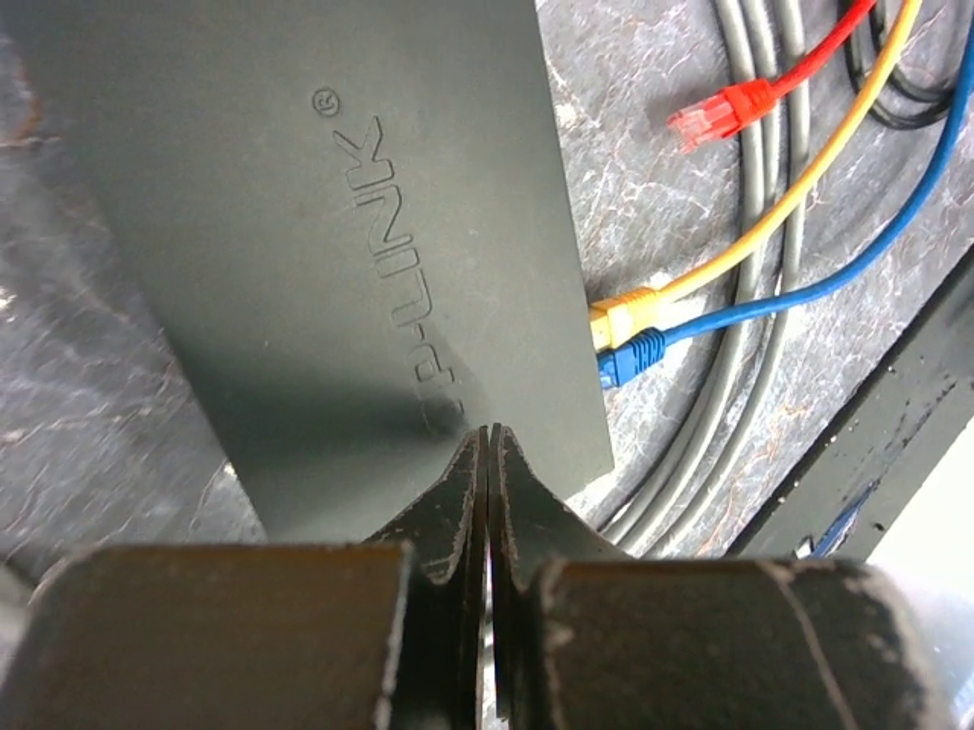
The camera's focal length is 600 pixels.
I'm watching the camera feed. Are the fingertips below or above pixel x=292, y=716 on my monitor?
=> above
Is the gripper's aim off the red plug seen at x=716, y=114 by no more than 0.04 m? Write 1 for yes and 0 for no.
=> 0
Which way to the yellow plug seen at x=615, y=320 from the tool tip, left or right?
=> right
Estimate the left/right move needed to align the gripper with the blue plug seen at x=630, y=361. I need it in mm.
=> 45 mm right
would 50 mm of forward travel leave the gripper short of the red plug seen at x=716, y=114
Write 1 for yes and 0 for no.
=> 1
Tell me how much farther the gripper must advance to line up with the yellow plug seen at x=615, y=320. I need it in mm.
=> about 48 mm
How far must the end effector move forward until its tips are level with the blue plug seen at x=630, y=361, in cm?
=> about 4.3 cm
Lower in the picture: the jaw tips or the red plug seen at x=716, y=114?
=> the jaw tips
